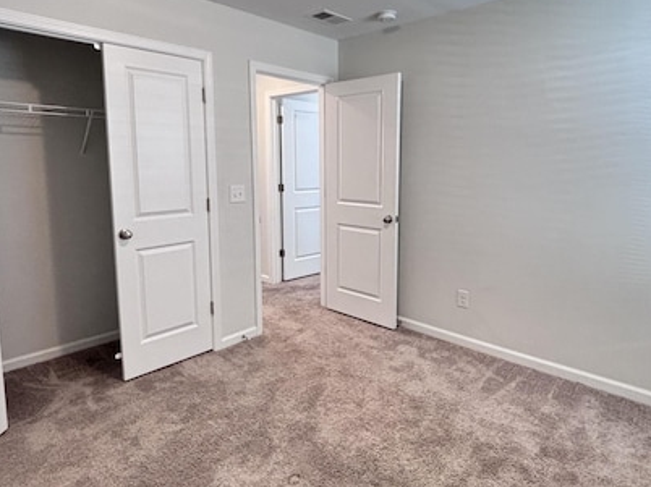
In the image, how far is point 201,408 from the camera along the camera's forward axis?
98.2 inches

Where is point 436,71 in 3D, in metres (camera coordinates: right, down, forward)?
(0.83, -1.28, 3.02)

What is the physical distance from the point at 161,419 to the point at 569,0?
3324mm

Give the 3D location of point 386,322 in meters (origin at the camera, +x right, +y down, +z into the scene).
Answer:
(0.51, 0.63, 3.55)

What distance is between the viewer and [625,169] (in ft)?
7.55

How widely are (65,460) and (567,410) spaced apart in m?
2.56

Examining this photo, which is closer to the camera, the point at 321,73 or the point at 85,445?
the point at 85,445

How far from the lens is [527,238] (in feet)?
9.06

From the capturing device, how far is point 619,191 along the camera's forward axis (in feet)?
7.69

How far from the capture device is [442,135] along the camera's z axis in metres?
3.07

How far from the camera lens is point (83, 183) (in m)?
3.20

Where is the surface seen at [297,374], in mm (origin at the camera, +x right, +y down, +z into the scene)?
(-169, 826, 2835)

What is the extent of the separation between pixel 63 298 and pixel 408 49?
3.15m

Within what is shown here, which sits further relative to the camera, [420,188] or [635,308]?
[420,188]

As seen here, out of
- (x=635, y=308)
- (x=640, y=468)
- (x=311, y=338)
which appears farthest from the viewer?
(x=311, y=338)

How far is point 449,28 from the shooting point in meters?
2.90

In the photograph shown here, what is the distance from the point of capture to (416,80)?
3.15 metres

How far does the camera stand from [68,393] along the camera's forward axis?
267 cm

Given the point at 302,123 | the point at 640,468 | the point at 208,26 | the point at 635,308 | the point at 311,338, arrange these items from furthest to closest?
the point at 302,123 > the point at 311,338 > the point at 208,26 > the point at 635,308 > the point at 640,468

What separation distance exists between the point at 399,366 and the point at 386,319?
26.0 inches

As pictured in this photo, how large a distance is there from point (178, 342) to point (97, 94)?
1.90m

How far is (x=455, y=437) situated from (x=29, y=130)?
3.22 m
